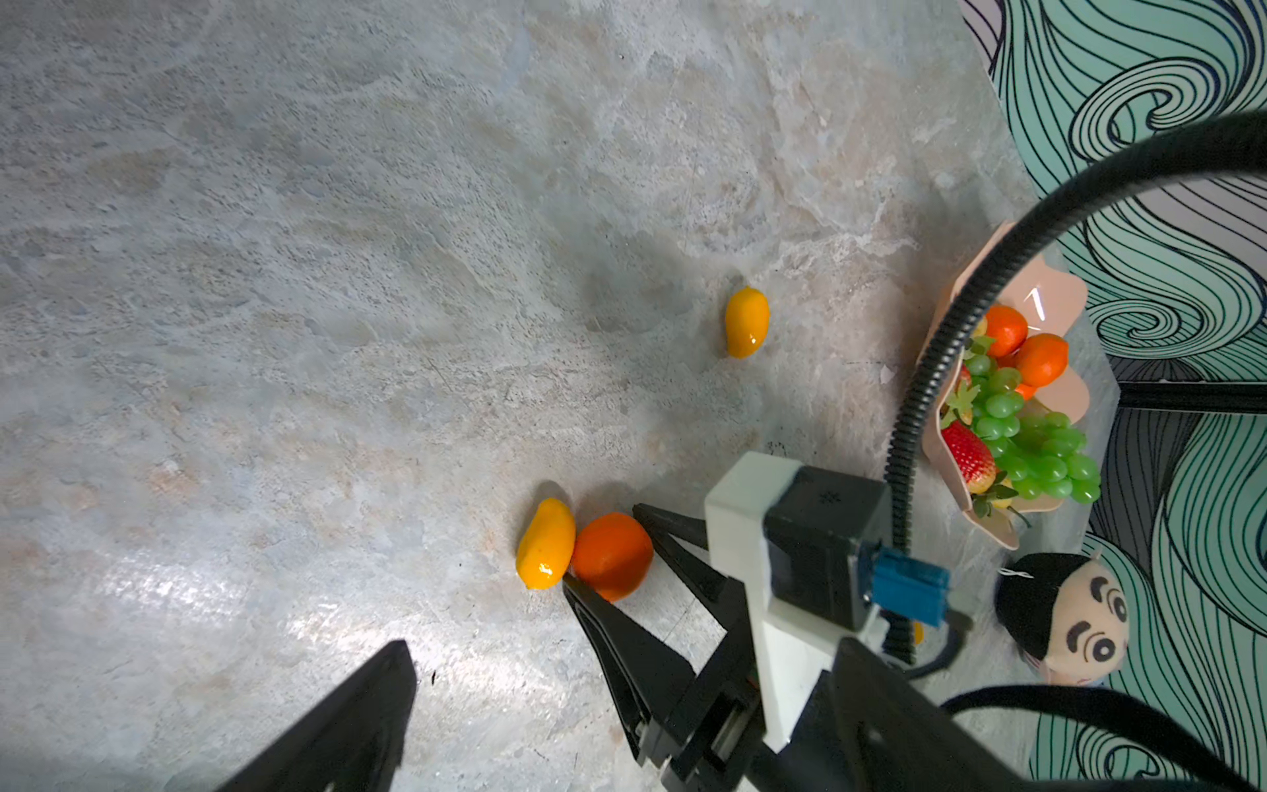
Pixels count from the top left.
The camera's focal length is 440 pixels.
Q1. With only the camera's flash lighting them and equally reflective surfaces, which should I tell someone will look dimmer, the small yellow-orange oval fruit @ (543, 559) or the plush doll @ (1058, 598)?
A1. the plush doll

Q2. Would a person facing the camera see the small yellow-orange oval fruit @ (543, 559) to the left of the plush doll @ (1058, 598)?
A2. no

Q3. To set a cup at the far right of the pair in the image, next to which object should it go, the plush doll @ (1058, 598) or the small yellow-orange oval fruit @ (543, 559)?
A3. the plush doll

Q4. Should I tell someone to clear more table space for the plush doll @ (1058, 598) than for the small yellow-orange oval fruit @ (543, 559)?
A4. yes

